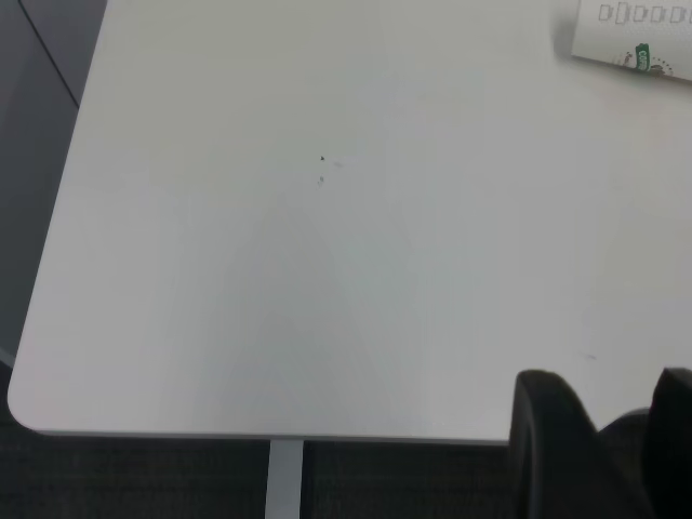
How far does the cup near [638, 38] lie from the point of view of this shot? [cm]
Depth: 58.6 cm.
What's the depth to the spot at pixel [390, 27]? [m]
Estimated at 0.630 m.
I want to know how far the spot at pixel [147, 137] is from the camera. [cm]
Roughly 57.9 cm.
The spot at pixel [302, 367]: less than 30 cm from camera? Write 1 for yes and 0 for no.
0
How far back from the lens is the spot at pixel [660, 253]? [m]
Roughly 0.520 m.
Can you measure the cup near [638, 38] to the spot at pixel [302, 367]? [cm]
About 40.9 cm.
